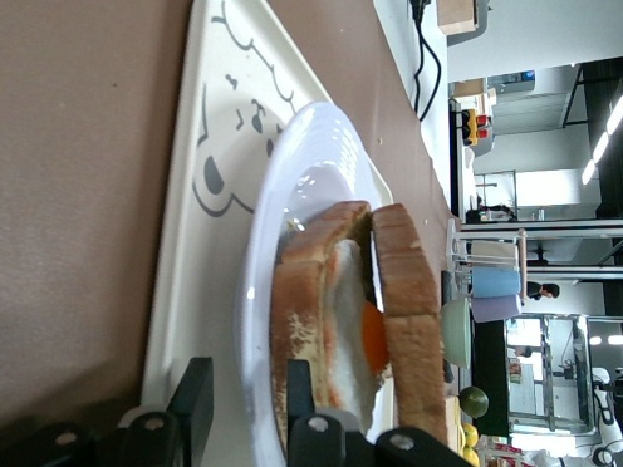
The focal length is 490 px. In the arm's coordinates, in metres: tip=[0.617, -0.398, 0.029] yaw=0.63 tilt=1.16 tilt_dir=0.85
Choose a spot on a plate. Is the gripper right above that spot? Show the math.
Plate: at (319, 167)
Spot straight below the gripper: (249, 404)
Gap right in the image ≈ 0.081 m
Gap up in the image ≈ 0.098 m
Image right, in the arm's axes = (cos(yaw), sin(yaw)) = (cos(0.63), sin(0.63)) = (0.808, 0.589)
Image up, in the arm's axes = (-sin(yaw), cos(yaw)) = (-0.589, 0.808)
Move = gap right × image right + gap up × image up = 0.081 × (0.808, 0.589) + 0.098 × (-0.589, 0.808) = (0.008, 0.127) m
New position = tip + move = (0.617, -0.398) + (0.008, 0.127) = (0.625, -0.271) m
Length of the move = √(0.008² + 0.127²) = 0.127 m
Lined up (within 0.02 m)? 0.127 ≥ 0.02, so no
